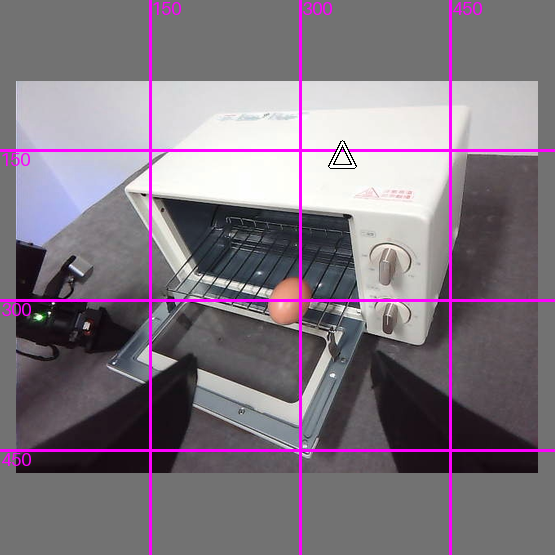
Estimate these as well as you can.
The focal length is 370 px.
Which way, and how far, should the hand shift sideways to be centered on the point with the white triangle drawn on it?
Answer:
6.2cm to the right or so.
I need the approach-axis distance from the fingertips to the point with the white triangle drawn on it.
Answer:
The point with the white triangle drawn on it is 30.5cm ahead.
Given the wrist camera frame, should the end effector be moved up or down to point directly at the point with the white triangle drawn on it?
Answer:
That's a move up.
